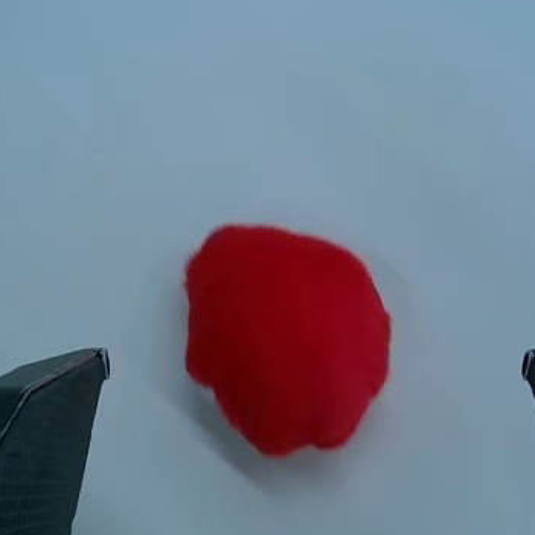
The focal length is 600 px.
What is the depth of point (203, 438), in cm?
17.1
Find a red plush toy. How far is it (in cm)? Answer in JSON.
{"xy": [288, 319], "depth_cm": 15.4}
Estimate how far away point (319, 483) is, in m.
0.165
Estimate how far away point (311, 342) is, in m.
0.152
